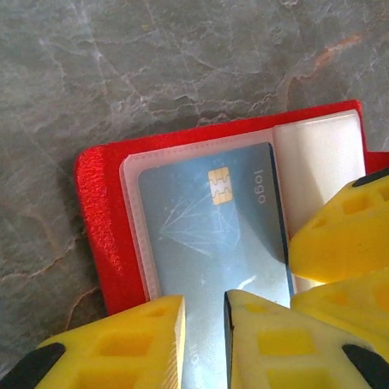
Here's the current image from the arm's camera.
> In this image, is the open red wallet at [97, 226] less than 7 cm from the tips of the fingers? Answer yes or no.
Yes
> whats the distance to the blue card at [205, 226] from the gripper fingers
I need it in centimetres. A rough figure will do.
2
